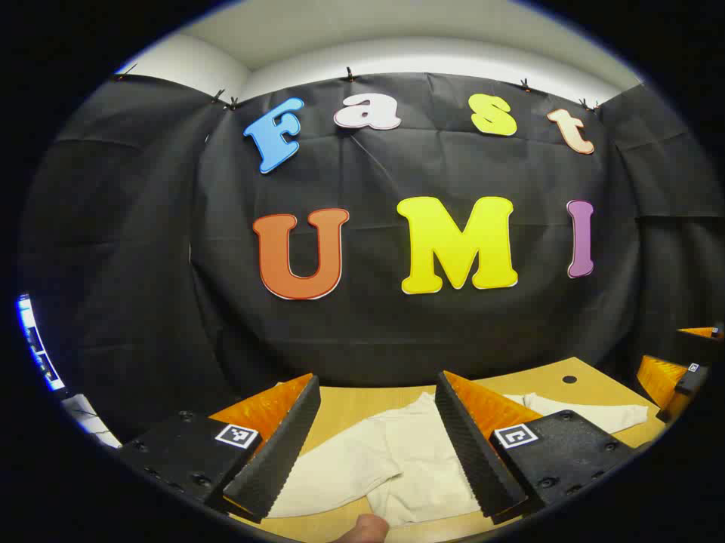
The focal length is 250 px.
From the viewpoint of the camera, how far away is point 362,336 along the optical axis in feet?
2.16

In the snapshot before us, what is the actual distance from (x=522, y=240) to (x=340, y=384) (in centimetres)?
73.8

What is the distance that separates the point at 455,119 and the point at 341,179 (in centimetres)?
45.5

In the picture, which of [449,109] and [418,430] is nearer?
[418,430]

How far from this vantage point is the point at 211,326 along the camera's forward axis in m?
0.72

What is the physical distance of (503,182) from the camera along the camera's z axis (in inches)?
23.10

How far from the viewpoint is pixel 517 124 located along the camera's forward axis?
0.57 metres

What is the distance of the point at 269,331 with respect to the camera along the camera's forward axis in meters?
0.69

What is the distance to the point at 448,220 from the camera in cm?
60.7

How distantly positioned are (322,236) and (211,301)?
1.570ft

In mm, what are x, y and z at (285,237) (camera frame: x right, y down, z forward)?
(-232, -114, 689)

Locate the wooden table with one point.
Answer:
(582, 385)

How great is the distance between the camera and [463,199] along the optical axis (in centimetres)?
60.2

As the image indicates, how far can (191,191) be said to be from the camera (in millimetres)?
694

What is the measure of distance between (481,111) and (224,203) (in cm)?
96.6

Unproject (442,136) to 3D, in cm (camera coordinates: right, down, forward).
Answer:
(23.8, -48.8, 61.8)

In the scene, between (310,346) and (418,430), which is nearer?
(418,430)
